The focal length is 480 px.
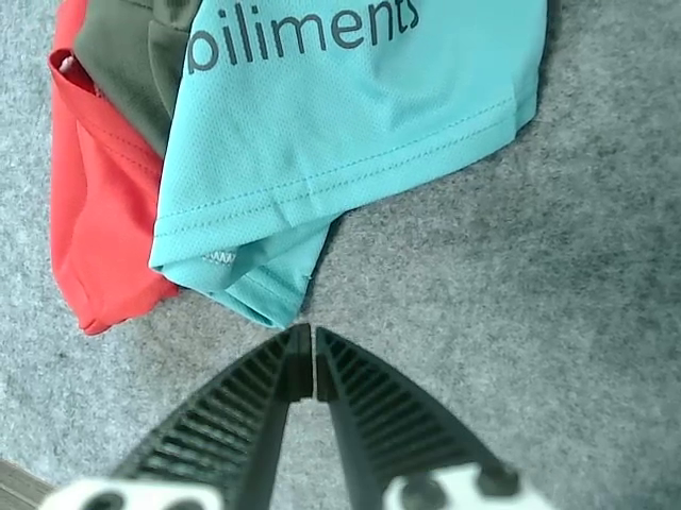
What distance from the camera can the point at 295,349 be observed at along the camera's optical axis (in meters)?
0.122

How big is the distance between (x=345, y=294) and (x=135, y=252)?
0.310 ft

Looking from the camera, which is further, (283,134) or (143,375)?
(143,375)

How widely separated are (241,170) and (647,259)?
0.519 feet

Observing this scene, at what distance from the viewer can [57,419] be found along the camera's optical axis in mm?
278

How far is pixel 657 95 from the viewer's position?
0.187 meters

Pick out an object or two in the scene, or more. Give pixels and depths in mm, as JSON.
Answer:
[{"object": "red shirt", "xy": [97, 213], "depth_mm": 208}]

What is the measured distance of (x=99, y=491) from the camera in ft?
0.244

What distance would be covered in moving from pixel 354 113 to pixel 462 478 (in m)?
0.134

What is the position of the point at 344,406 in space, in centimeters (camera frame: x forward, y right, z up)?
(10.1, 0.1, -3.2)

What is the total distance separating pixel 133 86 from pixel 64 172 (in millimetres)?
77

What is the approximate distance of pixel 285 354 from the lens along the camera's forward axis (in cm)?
11.9

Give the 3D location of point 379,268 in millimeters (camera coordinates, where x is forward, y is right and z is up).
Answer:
(220, 19, -6)

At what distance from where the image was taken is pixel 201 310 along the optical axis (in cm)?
25.0

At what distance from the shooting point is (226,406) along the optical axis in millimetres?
100

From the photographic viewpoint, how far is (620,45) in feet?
0.627

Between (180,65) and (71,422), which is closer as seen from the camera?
(180,65)

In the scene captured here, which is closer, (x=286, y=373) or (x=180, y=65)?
(x=286, y=373)
